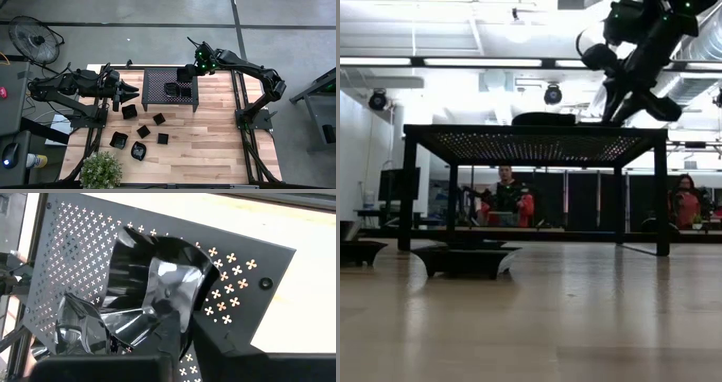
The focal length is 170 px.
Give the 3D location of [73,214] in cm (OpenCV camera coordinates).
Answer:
(-12.9, -9.6, 22.3)

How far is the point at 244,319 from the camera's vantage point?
133mm

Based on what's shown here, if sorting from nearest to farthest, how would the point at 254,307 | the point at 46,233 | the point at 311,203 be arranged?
the point at 254,307, the point at 311,203, the point at 46,233

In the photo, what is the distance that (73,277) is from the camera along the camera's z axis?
22.8 centimetres

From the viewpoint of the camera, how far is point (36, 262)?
0.267 m

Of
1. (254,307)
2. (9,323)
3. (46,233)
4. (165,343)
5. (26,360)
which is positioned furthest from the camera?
(9,323)

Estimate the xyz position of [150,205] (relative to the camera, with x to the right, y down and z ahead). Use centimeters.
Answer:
(-4.3, -17.0, 35.0)

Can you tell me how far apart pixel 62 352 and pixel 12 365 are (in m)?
0.610

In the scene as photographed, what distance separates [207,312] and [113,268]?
11.0 centimetres

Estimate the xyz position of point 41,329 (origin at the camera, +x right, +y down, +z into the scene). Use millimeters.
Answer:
(-204, 65, 264)

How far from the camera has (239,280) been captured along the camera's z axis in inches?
5.25

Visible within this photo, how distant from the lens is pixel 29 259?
534 mm

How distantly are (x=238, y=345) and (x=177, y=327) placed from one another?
2.8cm

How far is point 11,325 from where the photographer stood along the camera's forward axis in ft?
2.049

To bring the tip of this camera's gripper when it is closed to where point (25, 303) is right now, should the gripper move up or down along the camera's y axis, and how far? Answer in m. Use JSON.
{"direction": "down", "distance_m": 0.032}

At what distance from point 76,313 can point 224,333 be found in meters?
0.164

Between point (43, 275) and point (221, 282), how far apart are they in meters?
0.266

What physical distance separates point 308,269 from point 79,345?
1.003ft

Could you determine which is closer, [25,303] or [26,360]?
[25,303]

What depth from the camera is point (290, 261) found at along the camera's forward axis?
0.119m

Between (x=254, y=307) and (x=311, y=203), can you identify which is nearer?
(x=254, y=307)

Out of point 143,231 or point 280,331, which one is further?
point 280,331

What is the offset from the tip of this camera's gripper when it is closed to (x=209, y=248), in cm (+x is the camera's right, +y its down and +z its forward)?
(2.2, -5.2, 3.4)

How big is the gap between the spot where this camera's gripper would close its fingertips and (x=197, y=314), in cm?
1.3

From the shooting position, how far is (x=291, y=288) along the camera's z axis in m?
0.244

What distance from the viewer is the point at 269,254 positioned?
0.406 ft

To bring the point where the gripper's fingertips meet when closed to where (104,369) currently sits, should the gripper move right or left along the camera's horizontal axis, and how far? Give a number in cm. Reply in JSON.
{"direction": "left", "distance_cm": 2.5}
